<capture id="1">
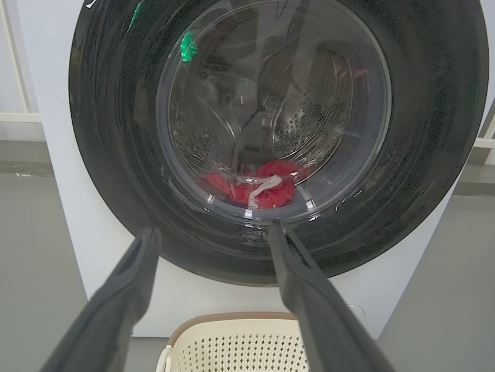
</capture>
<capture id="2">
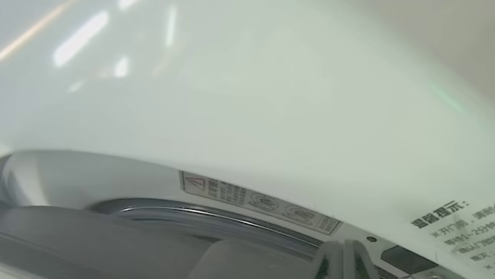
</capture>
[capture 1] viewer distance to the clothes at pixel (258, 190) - 45 cm
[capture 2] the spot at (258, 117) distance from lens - 12 cm
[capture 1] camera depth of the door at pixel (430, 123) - 34 cm
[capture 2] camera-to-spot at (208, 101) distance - 12 cm
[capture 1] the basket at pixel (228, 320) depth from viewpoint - 47 cm
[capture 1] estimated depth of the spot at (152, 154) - 36 cm
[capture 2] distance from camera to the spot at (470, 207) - 11 cm
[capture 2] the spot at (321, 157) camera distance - 12 cm
